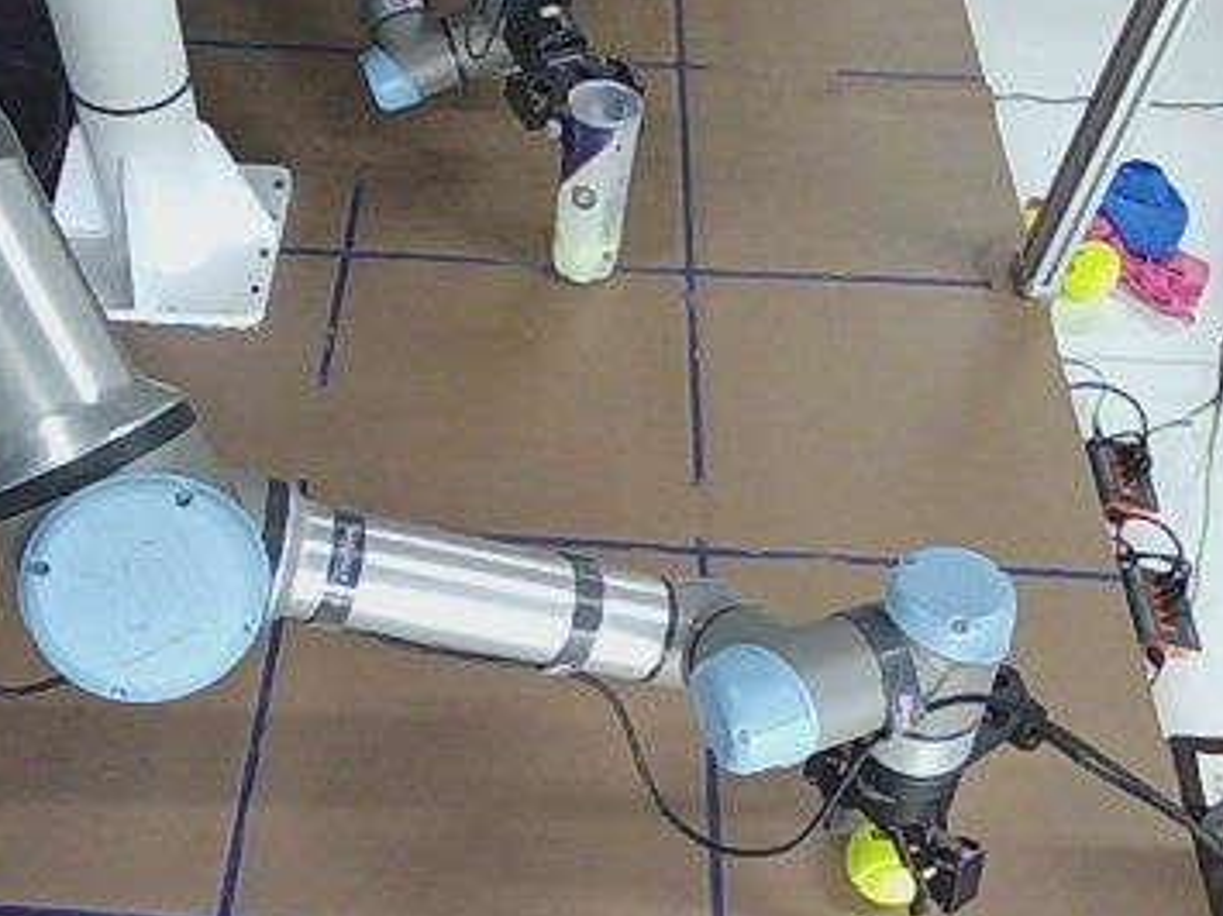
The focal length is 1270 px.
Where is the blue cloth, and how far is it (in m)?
(1142, 201), 1.683 m
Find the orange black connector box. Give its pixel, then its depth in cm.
(1121, 463), 137.9 cm
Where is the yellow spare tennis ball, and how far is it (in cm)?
(1097, 273), 154.8 cm
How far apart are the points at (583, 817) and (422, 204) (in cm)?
81.2
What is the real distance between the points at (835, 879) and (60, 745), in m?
0.672
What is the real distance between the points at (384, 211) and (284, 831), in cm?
79.6
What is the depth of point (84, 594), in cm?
59.7
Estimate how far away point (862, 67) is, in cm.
170.2
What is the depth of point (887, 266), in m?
1.474
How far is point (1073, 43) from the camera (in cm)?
191.5
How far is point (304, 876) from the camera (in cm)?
105.0
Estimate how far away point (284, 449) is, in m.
1.311
